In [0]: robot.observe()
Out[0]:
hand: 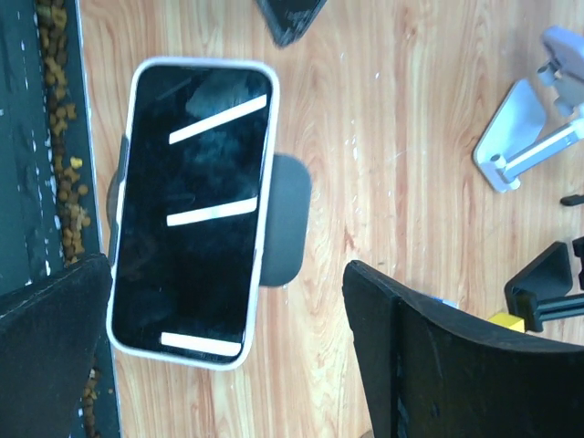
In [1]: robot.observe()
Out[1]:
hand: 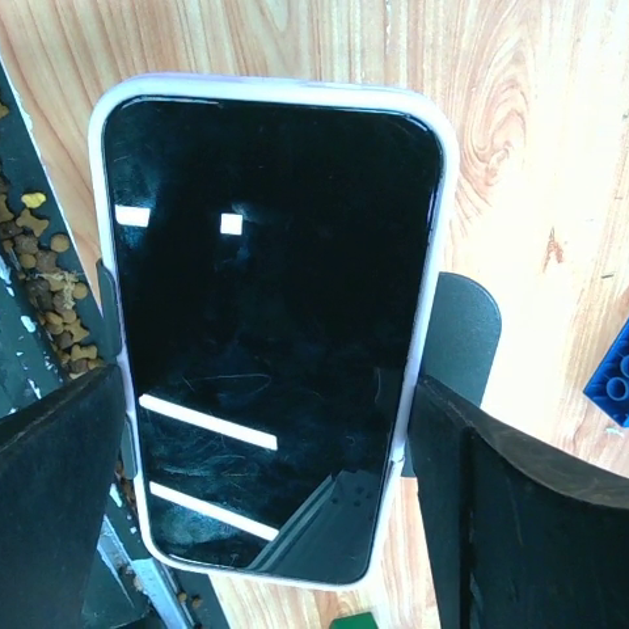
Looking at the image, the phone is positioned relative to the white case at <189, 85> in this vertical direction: down.
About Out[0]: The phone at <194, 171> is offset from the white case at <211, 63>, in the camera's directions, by 1 centimeter to the left, 5 centimeters down and 0 centimeters forward.
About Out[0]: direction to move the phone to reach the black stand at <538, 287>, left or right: right
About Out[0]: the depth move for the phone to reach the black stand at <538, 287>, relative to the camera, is farther
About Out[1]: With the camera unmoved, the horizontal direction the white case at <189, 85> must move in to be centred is right.
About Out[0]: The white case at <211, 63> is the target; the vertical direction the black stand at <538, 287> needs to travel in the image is up.
